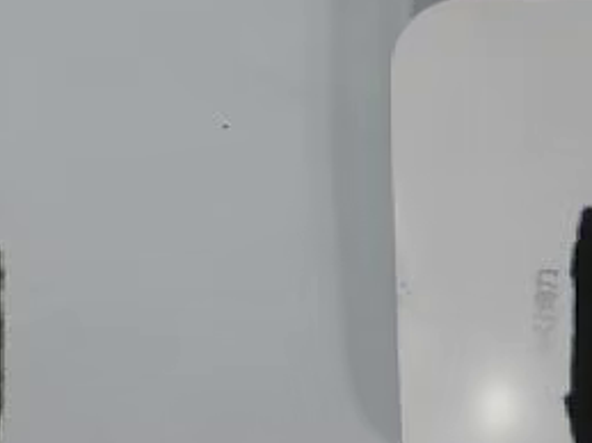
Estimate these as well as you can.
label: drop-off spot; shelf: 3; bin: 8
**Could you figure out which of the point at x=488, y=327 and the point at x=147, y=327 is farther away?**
The point at x=147, y=327.

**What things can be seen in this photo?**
A smooth pale grey surface, a white object with a rounded corner and faint lettering, and dark shapes at the edges.

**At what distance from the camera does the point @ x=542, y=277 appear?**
24.4 cm.

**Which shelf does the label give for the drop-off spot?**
Shelf 3

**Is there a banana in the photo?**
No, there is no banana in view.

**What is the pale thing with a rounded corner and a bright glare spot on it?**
It is a smooth, glossy white object with faint grey lettering, though exactly what it is isn't clear.

